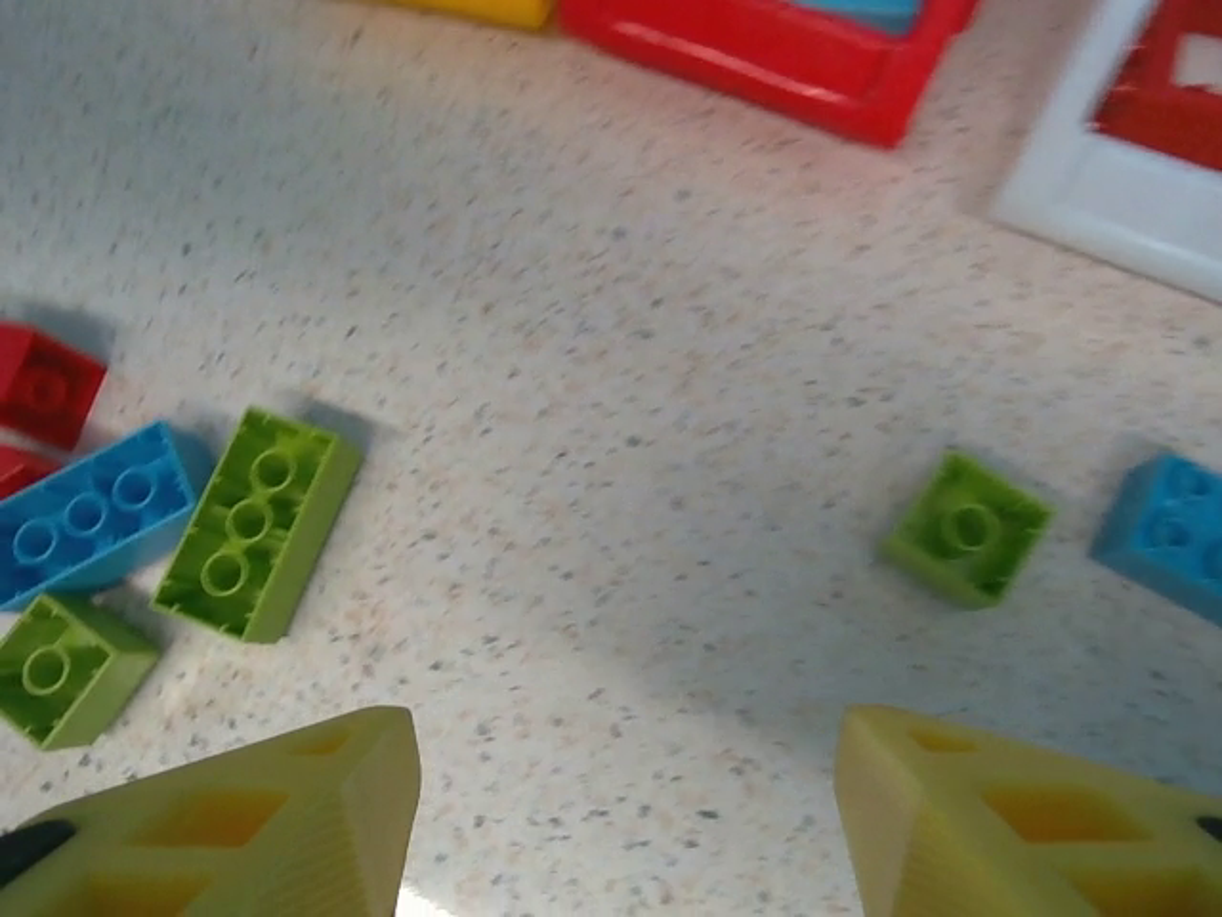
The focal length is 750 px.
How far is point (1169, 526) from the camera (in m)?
0.200
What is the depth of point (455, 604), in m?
0.227
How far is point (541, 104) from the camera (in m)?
0.272
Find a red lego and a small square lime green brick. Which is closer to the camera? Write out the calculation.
Red lego: at (48, 381), depth: about 23.6 cm
Small square lime green brick: at (969, 533), depth: about 20.3 cm
Compare the depths: 20.3 < 23.6
Closer: small square lime green brick
